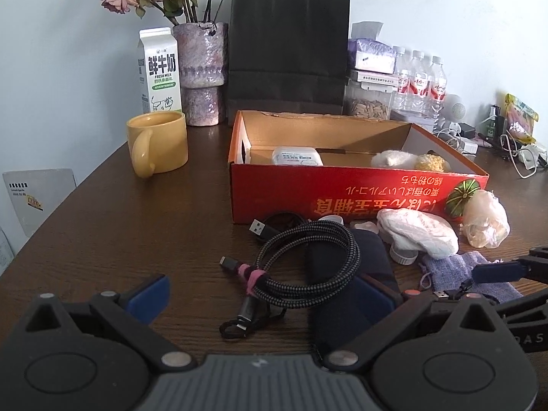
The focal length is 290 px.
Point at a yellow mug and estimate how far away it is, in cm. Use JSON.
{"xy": [158, 148], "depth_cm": 38.7}
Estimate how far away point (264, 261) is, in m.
0.24
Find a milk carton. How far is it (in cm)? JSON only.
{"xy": [160, 70], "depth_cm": 50.1}
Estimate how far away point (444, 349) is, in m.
0.05
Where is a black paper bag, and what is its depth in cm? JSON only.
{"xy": [289, 51], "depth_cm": 53.4}
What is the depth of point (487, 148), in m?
0.64
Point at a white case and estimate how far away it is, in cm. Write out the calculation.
Location: (297, 156)
Edge pixels: (271, 155), (320, 156)
Span in pixels = √((320 − 271)² + (156 − 155)²) = 49 px
Actual span ≈ 6.3 cm
Depth = focal length × actual span ÷ span in pixels = 290 × 6.3 ÷ 49 = 37.3 cm
